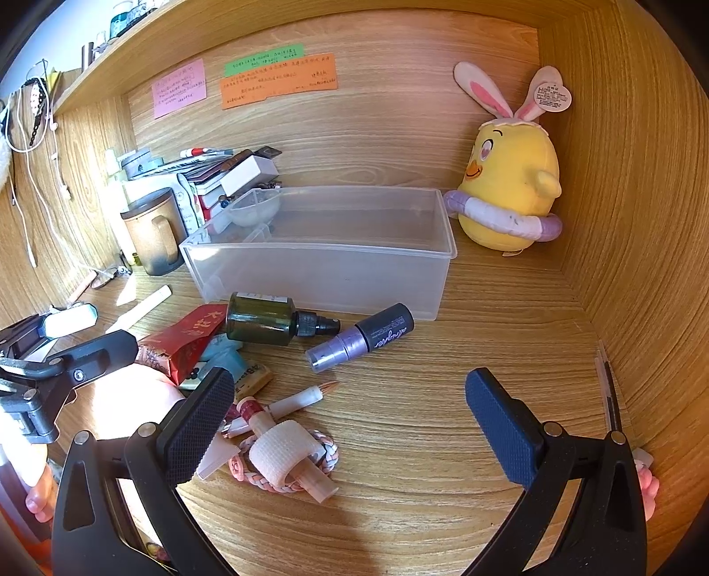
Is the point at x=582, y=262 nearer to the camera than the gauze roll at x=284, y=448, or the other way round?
the gauze roll at x=284, y=448
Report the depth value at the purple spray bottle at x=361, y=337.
21 centimeters
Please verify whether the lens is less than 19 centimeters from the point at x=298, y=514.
yes
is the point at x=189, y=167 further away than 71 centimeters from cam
no
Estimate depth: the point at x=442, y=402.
18 centimeters
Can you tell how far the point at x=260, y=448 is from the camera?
13 centimeters
